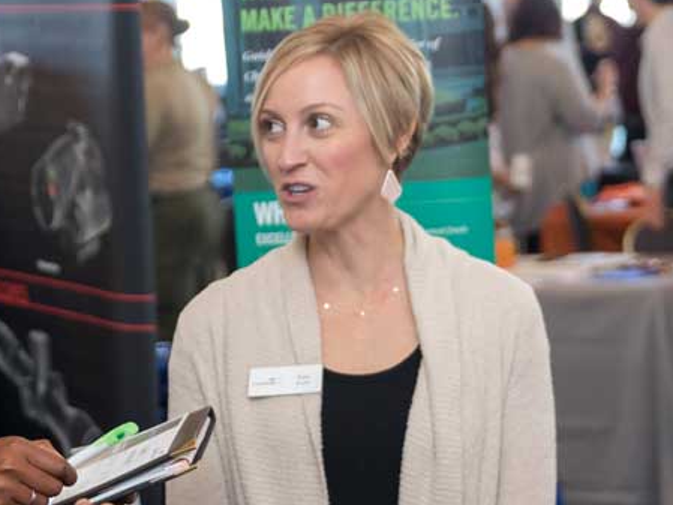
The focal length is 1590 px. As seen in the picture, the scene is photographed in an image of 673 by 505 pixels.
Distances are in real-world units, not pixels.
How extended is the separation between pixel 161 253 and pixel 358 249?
10.2 feet

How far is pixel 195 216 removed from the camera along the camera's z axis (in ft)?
18.5

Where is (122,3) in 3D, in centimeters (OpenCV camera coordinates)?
(-45, -52, 333)

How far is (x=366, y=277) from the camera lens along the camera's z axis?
2.49 meters

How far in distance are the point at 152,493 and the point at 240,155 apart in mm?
799

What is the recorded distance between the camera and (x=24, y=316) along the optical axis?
385 centimetres

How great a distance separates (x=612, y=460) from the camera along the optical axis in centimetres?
546

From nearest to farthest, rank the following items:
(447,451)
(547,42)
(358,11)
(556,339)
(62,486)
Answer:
1. (62,486)
2. (447,451)
3. (358,11)
4. (556,339)
5. (547,42)

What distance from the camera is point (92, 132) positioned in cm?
348

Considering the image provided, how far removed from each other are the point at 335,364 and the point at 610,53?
852 cm

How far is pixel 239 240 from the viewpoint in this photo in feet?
11.6

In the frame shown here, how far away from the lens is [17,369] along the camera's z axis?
3.89 m

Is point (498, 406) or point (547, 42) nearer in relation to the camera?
point (498, 406)

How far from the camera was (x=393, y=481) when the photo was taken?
235cm

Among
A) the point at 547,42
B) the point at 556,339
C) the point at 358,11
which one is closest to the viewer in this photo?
the point at 358,11

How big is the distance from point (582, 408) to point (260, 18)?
2.55 meters

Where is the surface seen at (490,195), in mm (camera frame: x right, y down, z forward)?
(325, -120, 3366)

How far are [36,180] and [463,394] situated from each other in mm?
1653

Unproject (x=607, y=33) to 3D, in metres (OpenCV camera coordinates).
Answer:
(1.83, -1.48, 10.78)

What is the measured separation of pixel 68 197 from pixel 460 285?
1.40m

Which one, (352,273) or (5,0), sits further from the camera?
(5,0)

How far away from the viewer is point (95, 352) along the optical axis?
3589 millimetres

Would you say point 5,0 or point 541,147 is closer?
point 5,0
